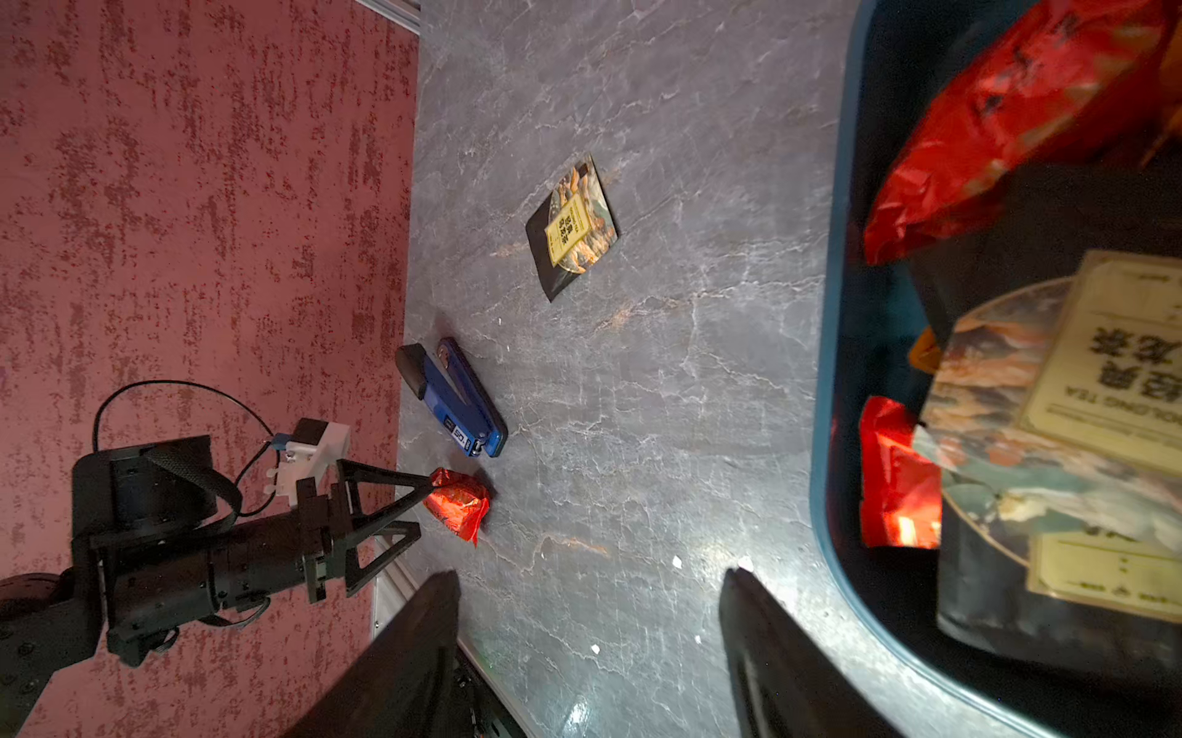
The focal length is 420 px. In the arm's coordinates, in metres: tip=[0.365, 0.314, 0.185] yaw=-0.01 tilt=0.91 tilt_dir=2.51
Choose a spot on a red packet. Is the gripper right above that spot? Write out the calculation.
Red packet: at (900, 478)
Where the gripper would land: (825, 474)
Offset right in the picture ≈ 0.038 m
Offset up in the picture ≈ 0.012 m
Picture right, in the arm's axes = (cos(yaw), sin(yaw)) = (cos(-0.01), sin(-0.01)) = (1.000, -0.010)
Picture up, in the arm's axes = (-sin(yaw), cos(yaw)) = (0.010, 1.000)
Move = offset right × picture right + offset up × picture up = 0.038 × (1.000, -0.010) + 0.012 × (0.010, 1.000) = (0.038, 0.012) m
Goal = tip + move = (0.365, 0.314) + (0.038, 0.012) = (0.403, 0.326) m
Length of the move = √(0.038² + 0.012²) = 0.040 m
Lined up (within 0.02 m)? 0.040 ≥ 0.02, so no
